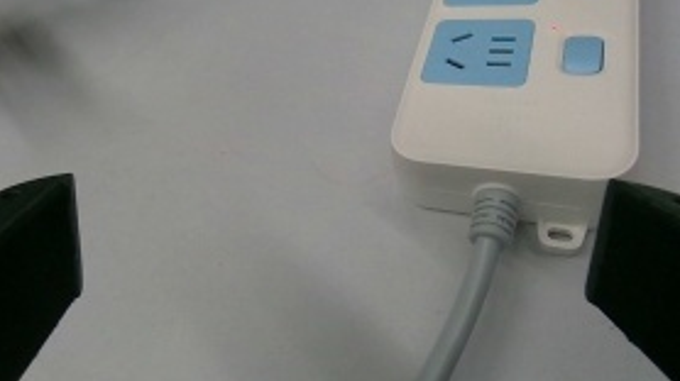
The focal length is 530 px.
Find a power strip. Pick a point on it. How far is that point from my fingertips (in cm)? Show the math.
Where the fingertips would meet: at (320, 182), depth ≈ 11.2 cm
Power strip: at (517, 108), depth ≈ 16.5 cm
Forward = object depth - fingertip depth = 16.5 - 11.2 = 5.3 cm
Right of the fingertips ≈ 6.6 cm
Down from the fingertips ≈ -2.0 cm
Distance = sqrt(forward^2 + right^2 + down^2) = sqrt(5.3^2 + 6.6^2 + (-2.0)^2) = 8.7 cm
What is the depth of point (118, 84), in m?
0.297
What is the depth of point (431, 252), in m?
0.175
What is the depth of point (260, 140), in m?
0.234
